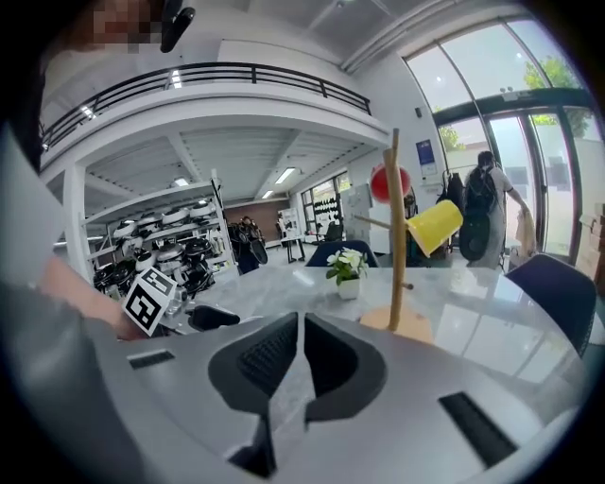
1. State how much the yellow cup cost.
I can't tell the yellow cup's price from the photo.
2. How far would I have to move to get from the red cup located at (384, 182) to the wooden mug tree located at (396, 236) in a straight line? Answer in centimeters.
9.2 centimetres.
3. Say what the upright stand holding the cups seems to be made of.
The stand seems to be made of wood.
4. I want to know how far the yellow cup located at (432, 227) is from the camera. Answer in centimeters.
16.3 centimetres.
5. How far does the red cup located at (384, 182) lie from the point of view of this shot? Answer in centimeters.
21.0 centimetres.
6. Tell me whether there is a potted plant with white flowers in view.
Yes, a small potted plant with white flowers is on the table.
